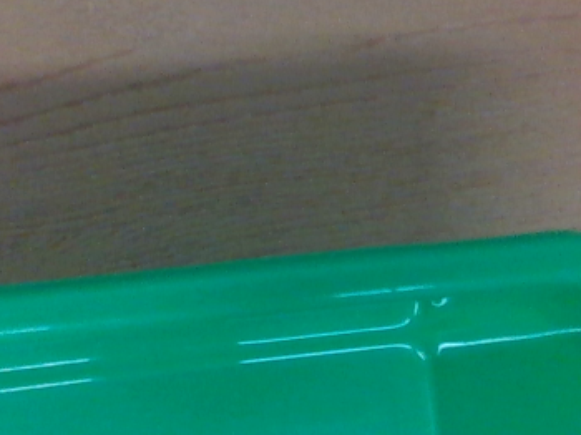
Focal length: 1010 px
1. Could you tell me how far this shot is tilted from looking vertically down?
5°
